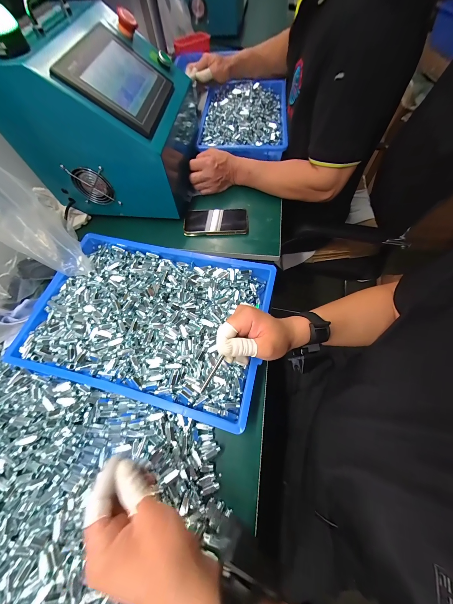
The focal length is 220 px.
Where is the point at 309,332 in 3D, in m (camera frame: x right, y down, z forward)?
(0.124, 0.045, 0.333)

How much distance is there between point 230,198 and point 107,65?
32.8cm

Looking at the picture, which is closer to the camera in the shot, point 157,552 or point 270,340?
point 157,552

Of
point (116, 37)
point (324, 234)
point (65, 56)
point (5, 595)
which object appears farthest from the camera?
point (324, 234)

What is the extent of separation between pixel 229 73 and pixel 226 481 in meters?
1.042

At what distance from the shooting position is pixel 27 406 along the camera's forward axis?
0.352 m

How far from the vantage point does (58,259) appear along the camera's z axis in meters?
0.447

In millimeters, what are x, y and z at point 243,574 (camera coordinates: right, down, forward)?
(16, 255, 209)

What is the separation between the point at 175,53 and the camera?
3.205ft

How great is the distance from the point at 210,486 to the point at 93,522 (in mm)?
163

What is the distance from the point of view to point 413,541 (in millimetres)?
174

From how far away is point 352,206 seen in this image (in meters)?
0.891

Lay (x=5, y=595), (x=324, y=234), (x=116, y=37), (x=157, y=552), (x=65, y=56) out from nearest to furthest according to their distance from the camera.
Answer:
(x=157, y=552) → (x=5, y=595) → (x=65, y=56) → (x=116, y=37) → (x=324, y=234)

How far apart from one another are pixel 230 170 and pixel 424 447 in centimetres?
60.8

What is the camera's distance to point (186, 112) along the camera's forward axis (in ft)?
2.127

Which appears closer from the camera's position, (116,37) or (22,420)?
(22,420)

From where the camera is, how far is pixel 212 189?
58.7 cm

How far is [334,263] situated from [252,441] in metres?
0.747

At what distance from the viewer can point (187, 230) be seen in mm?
530

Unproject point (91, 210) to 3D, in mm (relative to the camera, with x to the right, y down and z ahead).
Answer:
(-341, -231, 561)

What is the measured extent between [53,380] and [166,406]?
0.204m

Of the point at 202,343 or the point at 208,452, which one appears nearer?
the point at 208,452

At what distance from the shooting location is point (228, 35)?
1.085m
